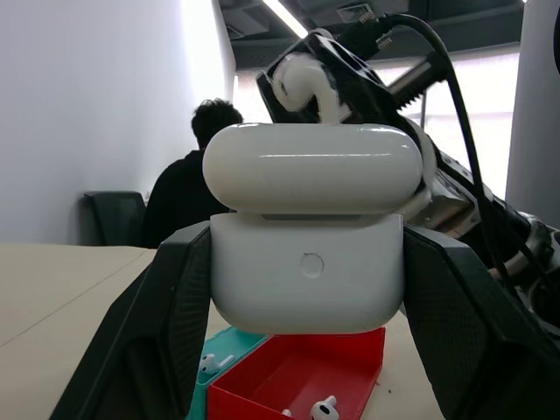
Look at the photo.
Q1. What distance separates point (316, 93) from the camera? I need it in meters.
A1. Around 0.184 metres.

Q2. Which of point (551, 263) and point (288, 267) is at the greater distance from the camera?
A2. Point (551, 263).

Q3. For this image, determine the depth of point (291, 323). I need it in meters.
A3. Around 0.086 metres.

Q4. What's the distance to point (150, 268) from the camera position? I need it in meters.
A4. Around 0.072 metres.

